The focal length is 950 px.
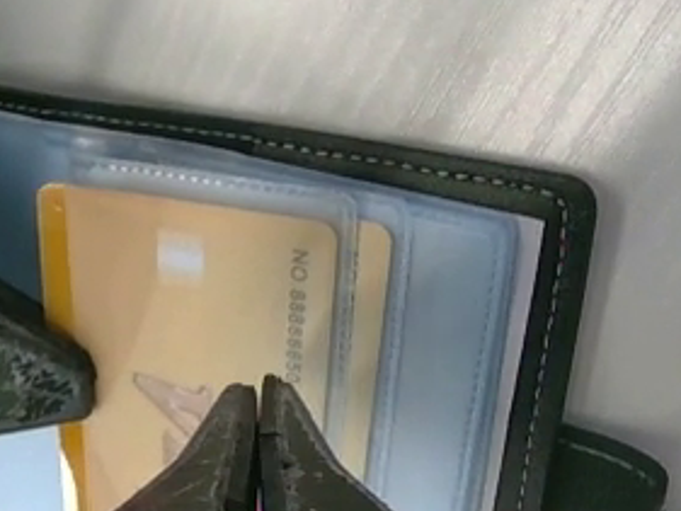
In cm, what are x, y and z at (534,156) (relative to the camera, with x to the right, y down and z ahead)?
(2.9, -1.5, 14.6)

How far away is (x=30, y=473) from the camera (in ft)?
0.67

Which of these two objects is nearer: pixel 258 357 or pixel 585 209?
pixel 585 209

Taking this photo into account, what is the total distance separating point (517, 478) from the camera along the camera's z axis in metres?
0.16

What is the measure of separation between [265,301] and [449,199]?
0.04 meters

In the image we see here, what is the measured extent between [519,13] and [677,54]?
0.075 ft

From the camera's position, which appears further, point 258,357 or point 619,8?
point 258,357

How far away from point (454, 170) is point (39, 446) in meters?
0.11

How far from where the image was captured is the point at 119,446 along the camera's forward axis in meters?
0.19

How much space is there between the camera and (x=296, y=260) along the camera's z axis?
0.16 meters

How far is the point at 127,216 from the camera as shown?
0.17 metres

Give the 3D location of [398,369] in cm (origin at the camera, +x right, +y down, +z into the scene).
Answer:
(0.9, 1.9, 15.7)

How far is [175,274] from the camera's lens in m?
0.17

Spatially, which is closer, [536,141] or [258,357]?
[536,141]

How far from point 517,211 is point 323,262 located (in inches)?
1.29

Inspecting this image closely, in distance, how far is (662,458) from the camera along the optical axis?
149 mm

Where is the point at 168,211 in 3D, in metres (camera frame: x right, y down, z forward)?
(-0.031, -0.008, 0.168)

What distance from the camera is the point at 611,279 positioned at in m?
0.15

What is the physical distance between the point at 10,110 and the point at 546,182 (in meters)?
0.11

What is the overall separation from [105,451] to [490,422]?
80 millimetres

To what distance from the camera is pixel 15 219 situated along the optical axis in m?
0.19
